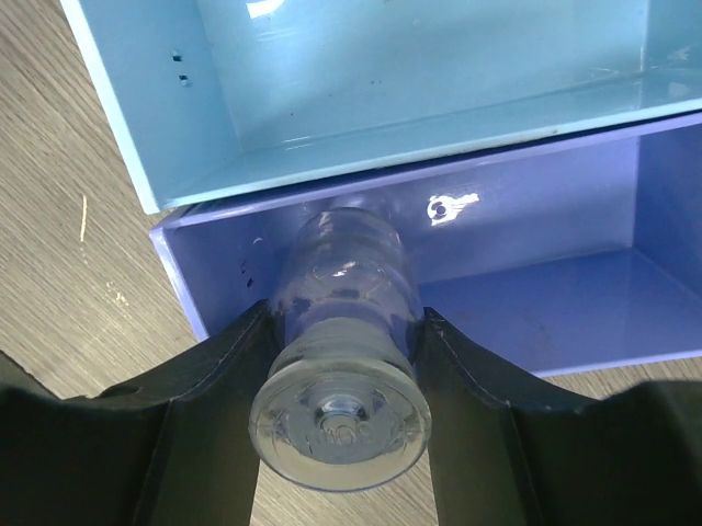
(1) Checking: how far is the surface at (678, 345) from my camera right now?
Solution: About 13.2 cm.
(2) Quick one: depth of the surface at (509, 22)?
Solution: About 15.6 cm.
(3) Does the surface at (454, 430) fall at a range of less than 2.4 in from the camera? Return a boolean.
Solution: False
